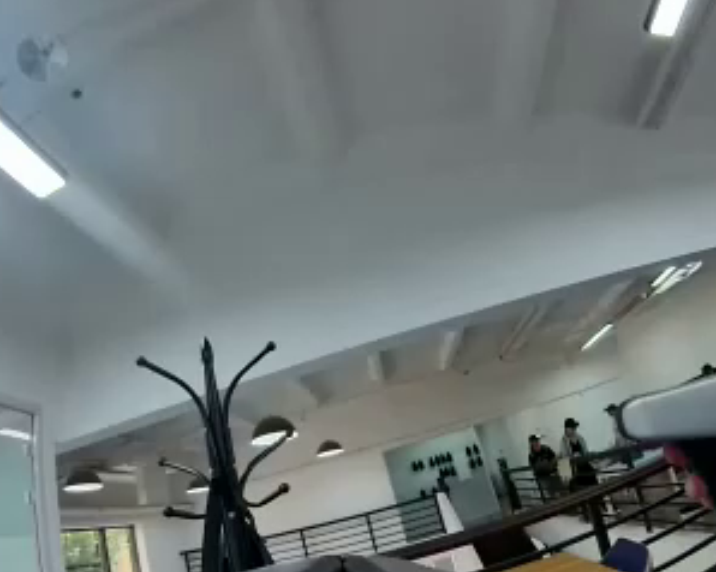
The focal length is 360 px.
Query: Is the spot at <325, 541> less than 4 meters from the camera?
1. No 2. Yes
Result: 1
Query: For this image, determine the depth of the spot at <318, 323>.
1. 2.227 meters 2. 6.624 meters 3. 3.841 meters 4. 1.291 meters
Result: 1
